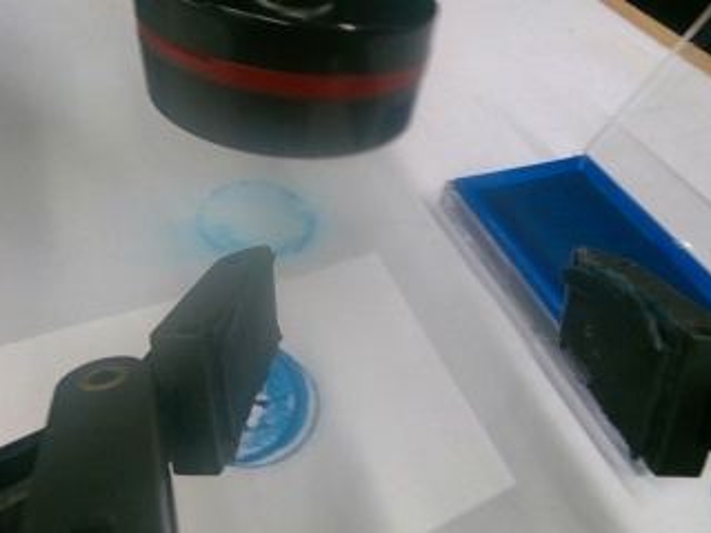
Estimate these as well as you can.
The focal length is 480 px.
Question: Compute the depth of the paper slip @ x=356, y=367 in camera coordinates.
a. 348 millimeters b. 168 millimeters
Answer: b

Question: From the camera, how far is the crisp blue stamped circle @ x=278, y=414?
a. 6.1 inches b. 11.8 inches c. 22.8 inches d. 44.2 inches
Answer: a

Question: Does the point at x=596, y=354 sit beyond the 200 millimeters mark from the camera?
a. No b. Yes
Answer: a

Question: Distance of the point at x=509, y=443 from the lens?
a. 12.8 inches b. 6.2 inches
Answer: b

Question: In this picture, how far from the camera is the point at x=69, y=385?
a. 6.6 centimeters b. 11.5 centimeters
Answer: a

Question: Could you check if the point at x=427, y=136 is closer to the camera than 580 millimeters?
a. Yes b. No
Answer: a

